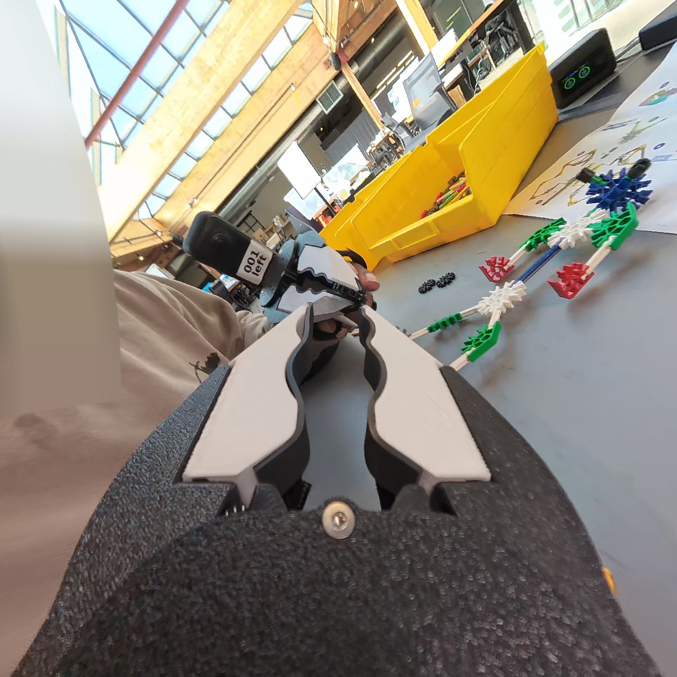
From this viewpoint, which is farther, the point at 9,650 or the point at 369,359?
the point at 9,650

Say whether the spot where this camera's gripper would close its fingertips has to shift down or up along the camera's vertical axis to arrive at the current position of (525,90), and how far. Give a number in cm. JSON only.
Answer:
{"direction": "up", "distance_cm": 30.6}

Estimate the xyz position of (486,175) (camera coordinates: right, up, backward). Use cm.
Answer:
(16.9, 18.6, -32.5)

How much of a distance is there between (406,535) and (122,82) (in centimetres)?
657.1

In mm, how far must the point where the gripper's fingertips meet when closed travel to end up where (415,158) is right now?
536

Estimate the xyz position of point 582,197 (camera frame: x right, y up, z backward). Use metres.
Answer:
(0.228, 0.131, -0.266)

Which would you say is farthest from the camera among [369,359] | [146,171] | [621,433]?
[146,171]

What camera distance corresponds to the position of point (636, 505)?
0.368ft

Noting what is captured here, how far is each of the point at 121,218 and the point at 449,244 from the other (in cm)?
606.7

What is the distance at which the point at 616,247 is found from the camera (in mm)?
183

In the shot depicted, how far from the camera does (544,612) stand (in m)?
0.04

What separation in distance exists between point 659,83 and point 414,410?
472mm

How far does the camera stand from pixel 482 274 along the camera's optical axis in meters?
0.29

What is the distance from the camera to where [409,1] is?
3869mm

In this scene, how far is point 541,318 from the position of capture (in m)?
0.20

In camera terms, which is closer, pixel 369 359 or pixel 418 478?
pixel 418 478

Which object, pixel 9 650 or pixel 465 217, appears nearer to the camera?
pixel 9 650

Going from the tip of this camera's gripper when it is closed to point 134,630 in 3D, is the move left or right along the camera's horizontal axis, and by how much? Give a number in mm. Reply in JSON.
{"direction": "left", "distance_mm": 29}

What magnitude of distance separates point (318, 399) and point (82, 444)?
8.58 inches

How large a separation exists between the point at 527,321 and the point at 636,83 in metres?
0.40

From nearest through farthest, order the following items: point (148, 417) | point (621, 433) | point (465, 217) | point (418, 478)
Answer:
1. point (418, 478)
2. point (621, 433)
3. point (148, 417)
4. point (465, 217)

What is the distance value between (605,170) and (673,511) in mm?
305

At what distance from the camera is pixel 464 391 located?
0.09 m

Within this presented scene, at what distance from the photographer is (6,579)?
159 millimetres

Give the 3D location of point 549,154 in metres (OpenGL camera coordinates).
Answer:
(0.281, 0.245, -0.378)

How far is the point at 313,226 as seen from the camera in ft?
10.14

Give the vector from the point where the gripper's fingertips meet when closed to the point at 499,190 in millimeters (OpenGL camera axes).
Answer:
(195, 165, -191)
